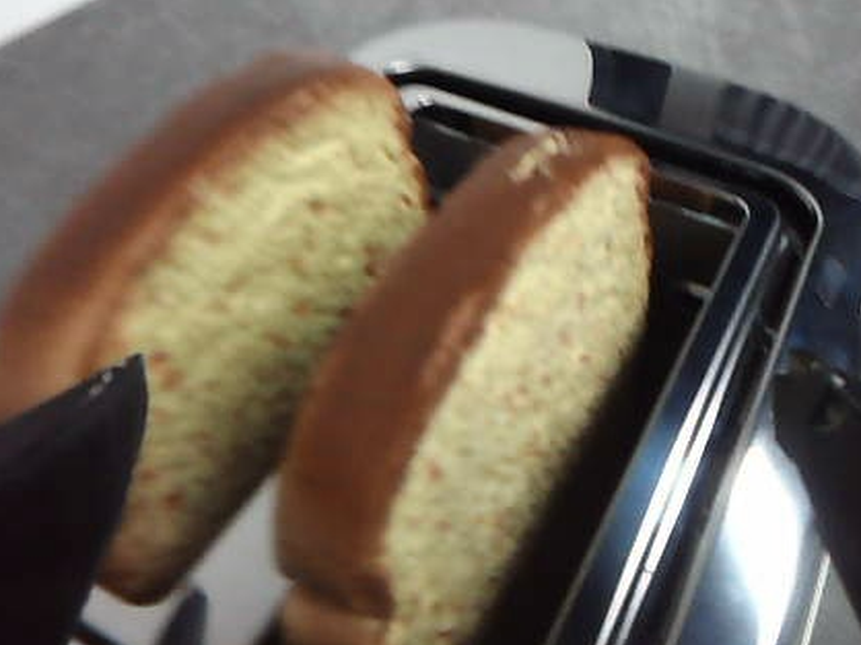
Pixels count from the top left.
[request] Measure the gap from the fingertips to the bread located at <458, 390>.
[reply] The straight-line distance between the gripper tips and the bread located at <458, 390> is 0.2 cm.
